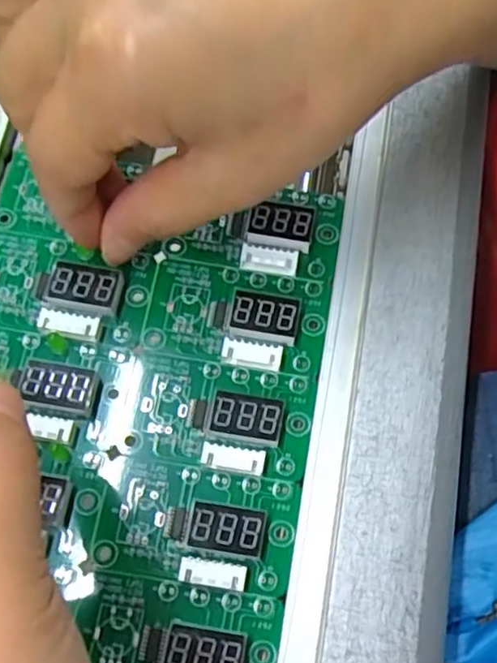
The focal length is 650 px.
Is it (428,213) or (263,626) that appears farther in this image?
(428,213)

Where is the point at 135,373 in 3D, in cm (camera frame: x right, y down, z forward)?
(-3.8, 1.5, 22.3)

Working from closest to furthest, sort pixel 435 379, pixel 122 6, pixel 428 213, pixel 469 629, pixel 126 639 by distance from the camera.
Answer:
pixel 122 6 < pixel 126 639 < pixel 435 379 < pixel 428 213 < pixel 469 629

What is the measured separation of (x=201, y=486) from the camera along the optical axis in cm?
20.7

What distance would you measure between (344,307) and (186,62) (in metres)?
0.098

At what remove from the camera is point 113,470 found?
8.25 inches

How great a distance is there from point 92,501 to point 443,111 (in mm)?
187

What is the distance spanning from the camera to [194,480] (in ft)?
0.681

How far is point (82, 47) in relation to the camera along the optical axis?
0.162 m

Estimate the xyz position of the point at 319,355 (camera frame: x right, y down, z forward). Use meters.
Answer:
(0.025, 0.008, 0.226)

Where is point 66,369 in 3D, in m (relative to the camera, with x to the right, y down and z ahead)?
(-0.059, 0.013, 0.215)

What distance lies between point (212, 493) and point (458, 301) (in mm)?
106

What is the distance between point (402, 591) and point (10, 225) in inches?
7.28

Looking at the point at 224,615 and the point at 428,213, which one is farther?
the point at 428,213

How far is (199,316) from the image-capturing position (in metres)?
0.231

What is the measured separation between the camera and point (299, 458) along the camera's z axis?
21.1 centimetres

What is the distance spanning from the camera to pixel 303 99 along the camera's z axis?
0.171m

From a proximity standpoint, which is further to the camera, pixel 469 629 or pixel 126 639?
pixel 469 629

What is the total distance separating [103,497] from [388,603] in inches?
3.73

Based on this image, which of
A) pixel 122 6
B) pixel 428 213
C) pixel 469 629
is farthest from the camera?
pixel 469 629

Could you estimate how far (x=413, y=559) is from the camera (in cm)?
18.7

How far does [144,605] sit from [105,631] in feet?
0.045

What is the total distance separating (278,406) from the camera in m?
0.211
